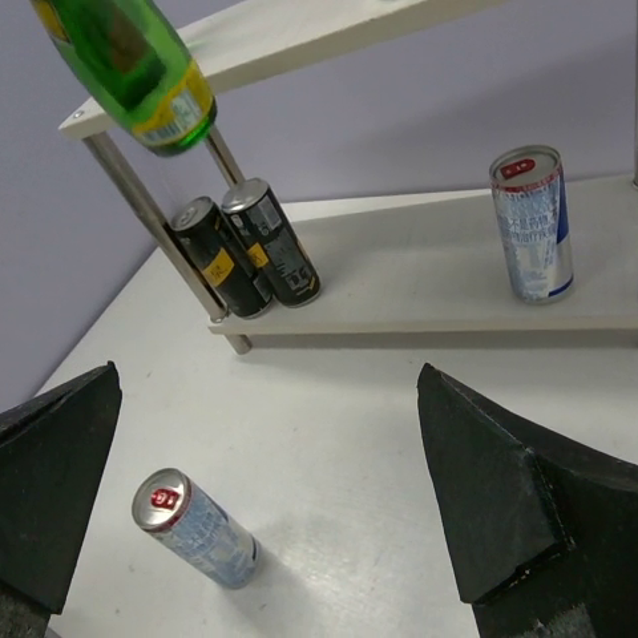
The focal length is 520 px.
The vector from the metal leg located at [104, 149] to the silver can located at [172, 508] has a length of 33.6 centimetres.
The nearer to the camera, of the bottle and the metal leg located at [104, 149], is the bottle.
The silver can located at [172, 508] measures 5.0 centimetres across.
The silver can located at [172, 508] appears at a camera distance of 40.2 centimetres.
